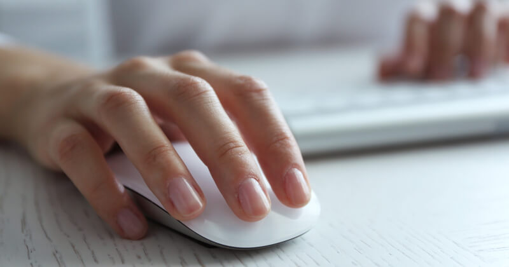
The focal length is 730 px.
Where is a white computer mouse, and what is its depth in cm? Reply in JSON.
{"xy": [218, 209], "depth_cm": 27.9}
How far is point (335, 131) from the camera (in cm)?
36.5
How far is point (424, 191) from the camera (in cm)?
32.7
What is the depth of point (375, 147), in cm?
38.3
